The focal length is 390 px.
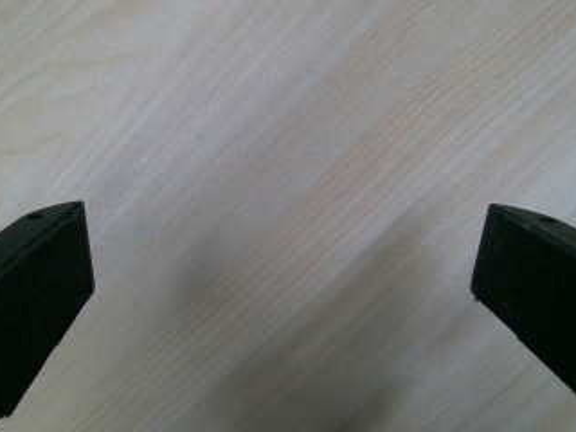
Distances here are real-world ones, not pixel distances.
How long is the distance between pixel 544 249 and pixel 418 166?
54 mm

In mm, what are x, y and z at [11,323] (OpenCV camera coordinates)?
(-46, 18, 60)

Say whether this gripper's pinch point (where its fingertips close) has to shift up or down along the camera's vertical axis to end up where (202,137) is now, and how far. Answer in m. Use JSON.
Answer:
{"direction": "up", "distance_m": 0.028}

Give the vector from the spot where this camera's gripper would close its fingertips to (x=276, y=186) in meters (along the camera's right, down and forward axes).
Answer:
(-0.004, -0.011, 0.013)

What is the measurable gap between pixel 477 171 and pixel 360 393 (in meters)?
0.076

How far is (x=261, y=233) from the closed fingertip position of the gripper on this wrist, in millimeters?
15

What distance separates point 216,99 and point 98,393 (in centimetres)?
10.2

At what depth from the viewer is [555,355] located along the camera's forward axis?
77mm

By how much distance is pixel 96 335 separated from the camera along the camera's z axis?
12.1 cm

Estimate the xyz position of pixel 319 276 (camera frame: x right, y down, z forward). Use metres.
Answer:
(0.009, 0.019, 0.122)

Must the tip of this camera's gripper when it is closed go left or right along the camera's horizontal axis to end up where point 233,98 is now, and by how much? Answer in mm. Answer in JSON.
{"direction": "left", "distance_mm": 19}

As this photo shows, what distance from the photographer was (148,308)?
0.122 meters

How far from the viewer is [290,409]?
0.390ft

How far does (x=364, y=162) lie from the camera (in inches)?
4.93

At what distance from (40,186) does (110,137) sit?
29 mm

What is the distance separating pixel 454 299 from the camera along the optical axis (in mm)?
122

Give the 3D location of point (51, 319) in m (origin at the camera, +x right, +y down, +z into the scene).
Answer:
(-0.046, 0.020, 0.072)

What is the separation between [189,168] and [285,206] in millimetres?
33

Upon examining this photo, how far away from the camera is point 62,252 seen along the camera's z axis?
0.247ft

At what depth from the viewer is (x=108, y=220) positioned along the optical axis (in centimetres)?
12.4

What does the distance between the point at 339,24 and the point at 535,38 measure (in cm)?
6.1

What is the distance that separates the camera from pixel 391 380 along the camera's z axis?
0.120 metres
